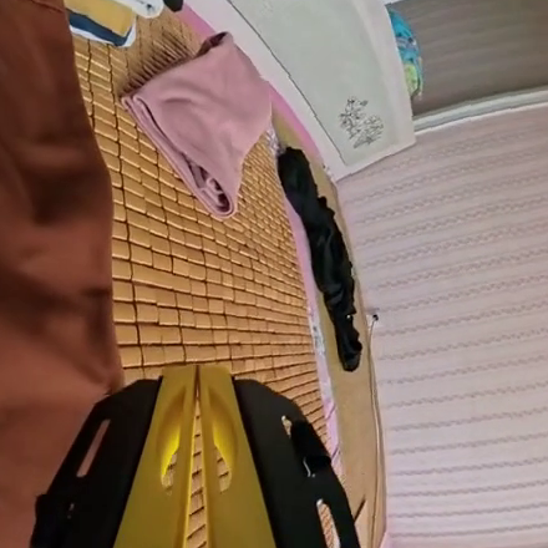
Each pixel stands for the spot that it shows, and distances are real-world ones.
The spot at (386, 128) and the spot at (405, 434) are 4.6 feet apart.
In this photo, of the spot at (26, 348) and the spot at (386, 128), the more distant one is the spot at (386, 128).
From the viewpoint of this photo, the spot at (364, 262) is 5.8 feet away.
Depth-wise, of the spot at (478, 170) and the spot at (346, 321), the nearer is the spot at (346, 321).
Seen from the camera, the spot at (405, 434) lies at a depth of 5.0 feet.
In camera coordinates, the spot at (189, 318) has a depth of 1.3 feet.
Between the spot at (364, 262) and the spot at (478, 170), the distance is 2.4 feet.
